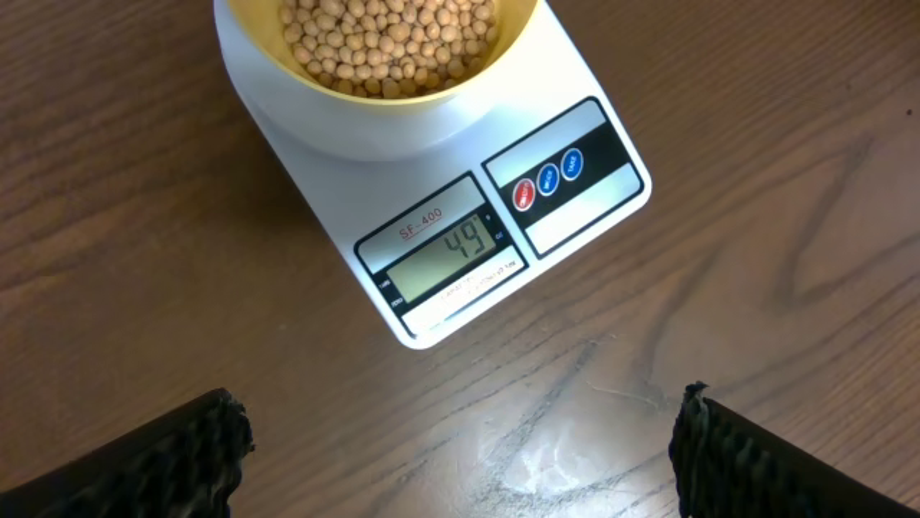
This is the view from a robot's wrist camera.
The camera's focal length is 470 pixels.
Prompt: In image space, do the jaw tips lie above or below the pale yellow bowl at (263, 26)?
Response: below

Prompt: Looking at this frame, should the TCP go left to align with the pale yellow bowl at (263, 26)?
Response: yes

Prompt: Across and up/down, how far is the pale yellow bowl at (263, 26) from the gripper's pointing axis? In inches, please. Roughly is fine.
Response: 3 to the left / 3 up

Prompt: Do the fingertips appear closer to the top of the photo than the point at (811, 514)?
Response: yes

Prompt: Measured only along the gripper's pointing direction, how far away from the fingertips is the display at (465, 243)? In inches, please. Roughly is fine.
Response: 5

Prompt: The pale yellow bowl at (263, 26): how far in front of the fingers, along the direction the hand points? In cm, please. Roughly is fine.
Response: 12

